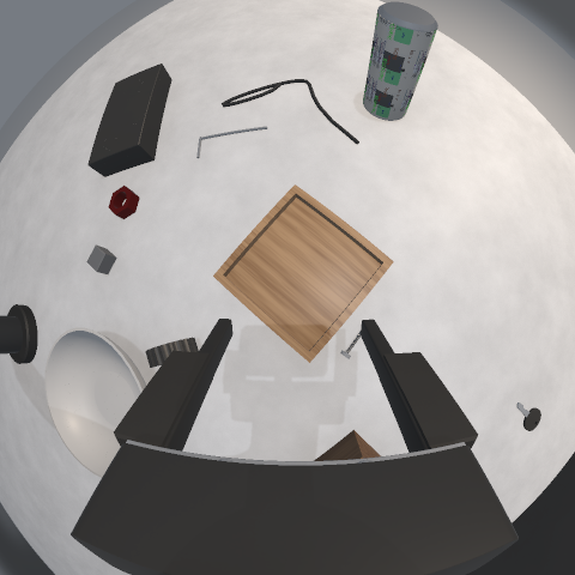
to get to the hex key at column 225, row 133, which way does the gripper go and how far on each axis
Use a full sentence.
=> 8.1 centimeters to the left, 15.3 centimeters up and 16.8 centimeters forward to get there.
The gripper must shift which way to line up with the bolt at column 350, row 347, left or right? Tell me briefly.
=> My answer: right.
Lateral offset, tool tip to the tray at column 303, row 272? Tell me briefly.
=> Roughly 0.6 centimeters to the right.
For the next grasp on the can, shift left or shift right? Tell me briefly.
=> The can? right.
Fingertips: closer than 60 centimeters to the nut?
=> yes
What is the projected distance from the fingertips to the can along the approach direction? Tell me briefly.
=> 7.9 centimeters or so.
Tell me how far into the scene the bowl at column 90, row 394 sits, measured from the camera. Tell me briefly.
=> The bowl sits about 24.8 centimeters away.
